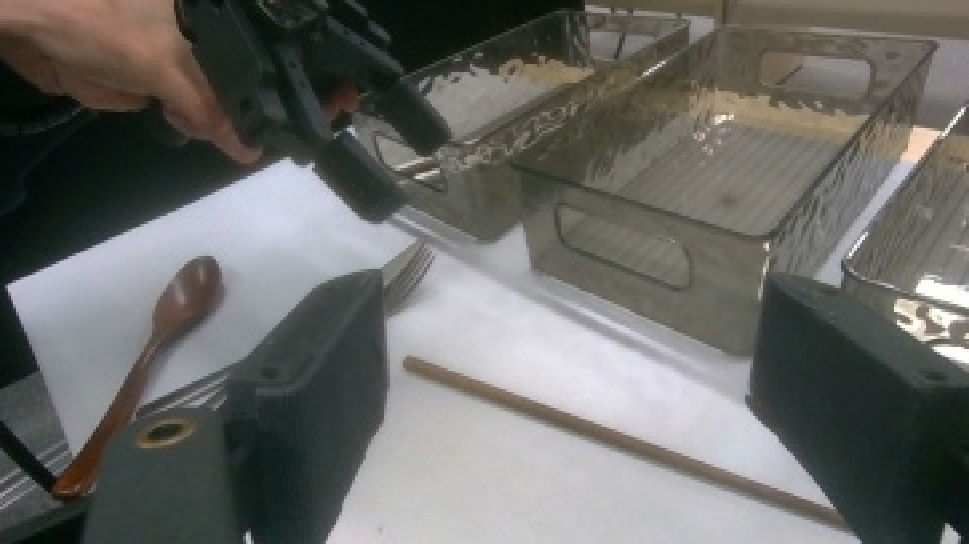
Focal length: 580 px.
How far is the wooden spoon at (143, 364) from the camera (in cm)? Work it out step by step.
Actual span ≈ 17.2 cm
Endpoints: (55, 495), (215, 259)
Span in pixels = √((215 − 55)² + (495 − 259)²) = 285 px
Depth = focal length × actual span / span in pixels = 580 × 17.2 / 285 = 35.0 cm
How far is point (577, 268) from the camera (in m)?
0.341
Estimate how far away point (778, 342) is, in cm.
9.2
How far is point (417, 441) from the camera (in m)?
0.284
